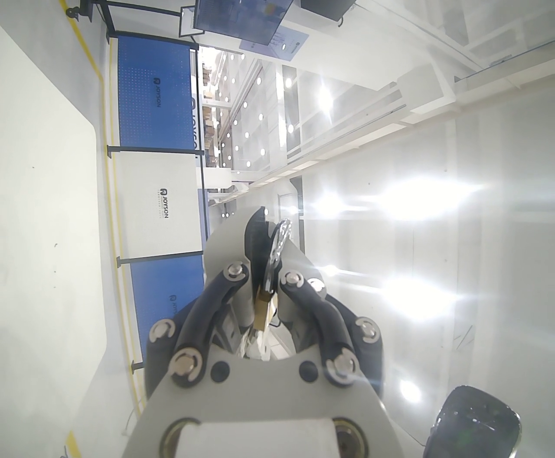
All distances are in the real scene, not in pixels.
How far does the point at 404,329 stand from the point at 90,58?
5.686 meters

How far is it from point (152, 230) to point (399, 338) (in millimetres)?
4444

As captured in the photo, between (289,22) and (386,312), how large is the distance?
463.3 cm

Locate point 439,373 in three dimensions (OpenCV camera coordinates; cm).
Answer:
(266.1, 226.5, 301.8)

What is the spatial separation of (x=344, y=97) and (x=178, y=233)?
13.359ft

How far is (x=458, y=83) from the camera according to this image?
2487 millimetres

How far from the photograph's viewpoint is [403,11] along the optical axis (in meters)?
2.078

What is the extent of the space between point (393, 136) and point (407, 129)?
226 mm

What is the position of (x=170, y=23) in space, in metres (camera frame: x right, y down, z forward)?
(-1.222, -2.525, 2.361)

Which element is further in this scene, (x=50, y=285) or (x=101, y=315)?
(x=101, y=315)

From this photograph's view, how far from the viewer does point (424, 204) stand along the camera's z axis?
307.4cm

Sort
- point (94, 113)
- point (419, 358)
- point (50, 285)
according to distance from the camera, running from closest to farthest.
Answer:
point (50, 285) → point (94, 113) → point (419, 358)

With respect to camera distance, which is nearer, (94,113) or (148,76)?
(94,113)

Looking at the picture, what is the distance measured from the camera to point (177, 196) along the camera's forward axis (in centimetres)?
282.3

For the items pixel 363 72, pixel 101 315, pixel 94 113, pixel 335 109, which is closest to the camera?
pixel 101 315

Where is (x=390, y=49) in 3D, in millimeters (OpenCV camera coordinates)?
(1515, -2250, 2430)

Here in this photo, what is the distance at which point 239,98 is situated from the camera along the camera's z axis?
6882mm

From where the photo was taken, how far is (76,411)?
34.0 centimetres

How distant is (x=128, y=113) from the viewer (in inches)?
100.30

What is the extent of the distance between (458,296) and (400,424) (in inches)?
115.56

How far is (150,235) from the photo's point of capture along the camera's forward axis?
2760 millimetres

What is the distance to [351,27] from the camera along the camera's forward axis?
7.421ft

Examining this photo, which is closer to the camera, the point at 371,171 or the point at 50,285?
the point at 50,285
